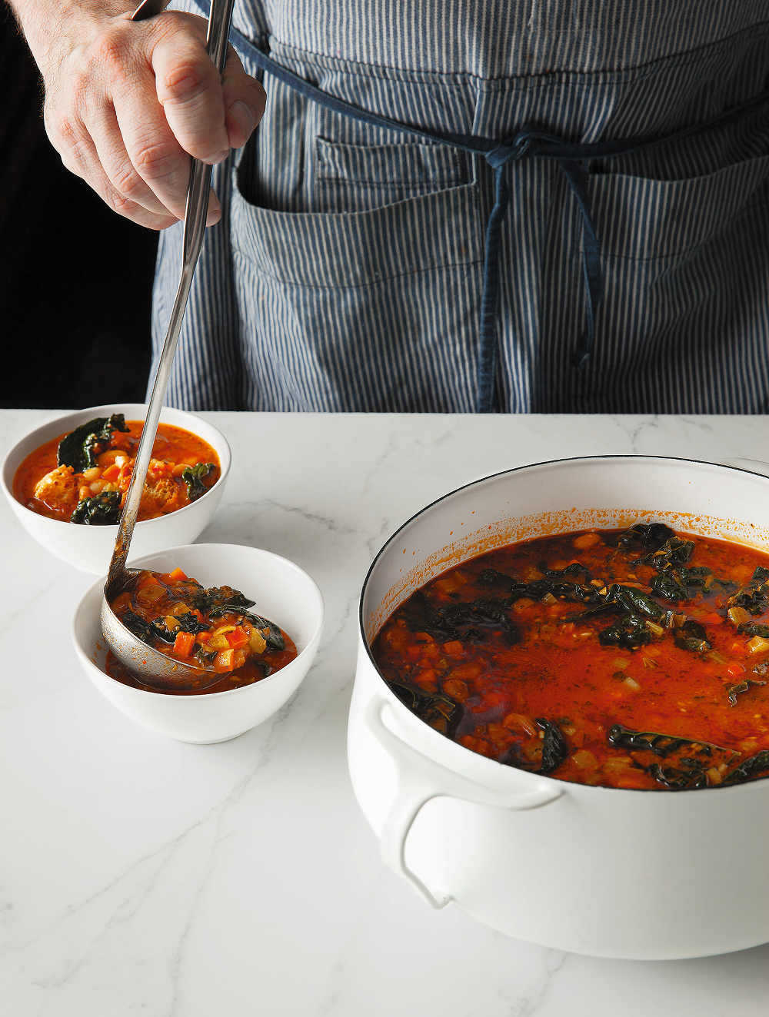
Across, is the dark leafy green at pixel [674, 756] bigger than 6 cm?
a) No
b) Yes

a) No

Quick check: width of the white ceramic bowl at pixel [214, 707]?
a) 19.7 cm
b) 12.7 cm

b) 12.7 cm

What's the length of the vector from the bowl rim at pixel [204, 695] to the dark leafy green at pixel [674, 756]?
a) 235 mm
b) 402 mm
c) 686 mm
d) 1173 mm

a) 235 mm

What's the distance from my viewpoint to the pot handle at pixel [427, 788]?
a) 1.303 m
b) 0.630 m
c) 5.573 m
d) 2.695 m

b) 0.630 m

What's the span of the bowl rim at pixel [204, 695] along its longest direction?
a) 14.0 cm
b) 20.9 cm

a) 14.0 cm

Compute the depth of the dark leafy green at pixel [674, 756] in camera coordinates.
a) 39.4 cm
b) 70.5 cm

b) 70.5 cm

